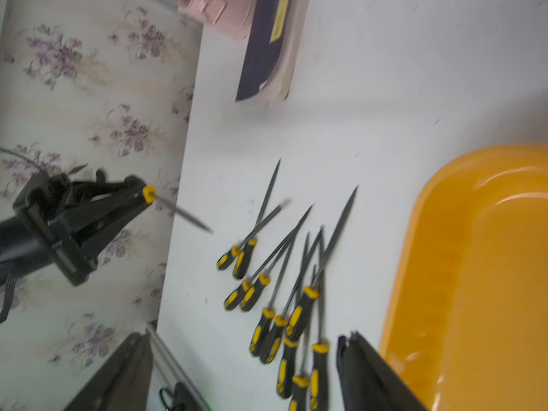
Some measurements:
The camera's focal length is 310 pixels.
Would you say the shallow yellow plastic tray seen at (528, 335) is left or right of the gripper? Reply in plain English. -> With the gripper as reference, the shallow yellow plastic tray seen at (528, 335) sits to the right.
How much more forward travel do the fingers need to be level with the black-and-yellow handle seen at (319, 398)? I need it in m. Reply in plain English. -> The fingertips would draw even with the black-and-yellow handle seen at (319, 398) after a forward move of 0.118 metres.
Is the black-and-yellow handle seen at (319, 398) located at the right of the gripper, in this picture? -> yes
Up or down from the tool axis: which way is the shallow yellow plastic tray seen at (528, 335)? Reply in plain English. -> For pointing at the shallow yellow plastic tray seen at (528, 335), the required vertical shift in gripper coordinates is down.
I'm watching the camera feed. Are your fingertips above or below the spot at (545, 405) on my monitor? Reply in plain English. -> In the picture, the fingertips are above the spot at (545, 405).
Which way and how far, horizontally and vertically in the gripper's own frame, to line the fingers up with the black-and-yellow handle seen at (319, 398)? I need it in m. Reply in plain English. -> The in-plane displacement from the gripper axis to the black-and-yellow handle seen at (319, 398) amounts to 0.080 metres to the right and 0.231 metres down.
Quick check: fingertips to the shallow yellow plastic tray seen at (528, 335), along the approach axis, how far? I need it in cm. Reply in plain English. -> The forward distance from the fingertips along the gripper's pointing direction to the shallow yellow plastic tray seen at (528, 335) is 7.1 centimetres.
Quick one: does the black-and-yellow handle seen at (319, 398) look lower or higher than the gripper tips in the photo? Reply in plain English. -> The black-and-yellow handle seen at (319, 398) is lower in the photo.
